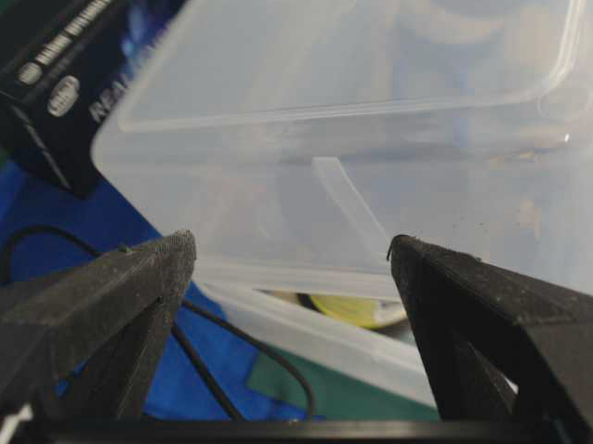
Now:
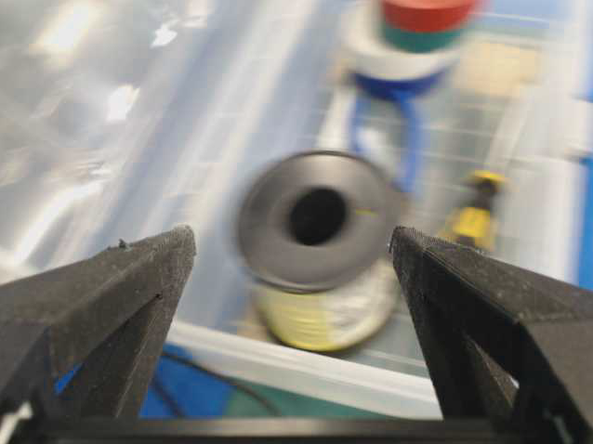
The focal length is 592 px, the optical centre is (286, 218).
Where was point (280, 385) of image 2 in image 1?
[311, 355]
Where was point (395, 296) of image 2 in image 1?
hidden
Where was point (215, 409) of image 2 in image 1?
[240, 371]
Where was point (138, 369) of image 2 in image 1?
on the gripper
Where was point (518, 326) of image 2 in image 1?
on the gripper
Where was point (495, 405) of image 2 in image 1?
on the gripper
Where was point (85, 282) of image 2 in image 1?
on the gripper
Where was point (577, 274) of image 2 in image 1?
out of view
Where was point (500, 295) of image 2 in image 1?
on the gripper
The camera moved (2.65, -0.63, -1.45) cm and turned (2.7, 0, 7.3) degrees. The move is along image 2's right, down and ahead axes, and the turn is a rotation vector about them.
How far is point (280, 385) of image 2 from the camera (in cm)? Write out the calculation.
Same point in image 1: (311, 355)
Lens distortion: small
Corrected for the turn = (311, 355) rotated by (-2.7, 0, -7.3) degrees = (331, 380)
Shift in x = 331 − 280 = 51 px
Pixels from centre = 331 − 286 = 45 px
Depth = (focal length × move right − pixels from centre × move ahead) / shift = (592 × 2.65 − 45 × (-1.45)) / 51 = (1568.8 − (-65.25)) / 51 = 1634.05 / 51 = 32.0 cm
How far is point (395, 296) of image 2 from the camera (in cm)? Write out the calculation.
Same point in image 1: hidden, so can't triangulate
Estimated depth ≈ 34.0 cm
